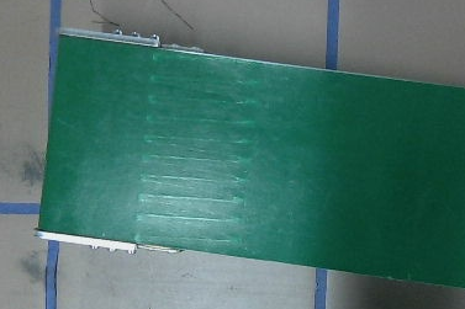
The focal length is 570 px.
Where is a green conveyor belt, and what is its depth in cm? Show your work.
Position in the image: (402, 180)
Edge pixels: (367, 274), (393, 79)
Apparent span = sqrt((393 - 367)^2 + (274 - 79)^2) = 197 px
True span ≈ 14.8 cm
Distance = focal length * true span / apparent span = 570 * 14.8 / 197 = 42.8 cm
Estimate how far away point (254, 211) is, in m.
0.431
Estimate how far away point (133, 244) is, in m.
0.433
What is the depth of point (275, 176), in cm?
43.0
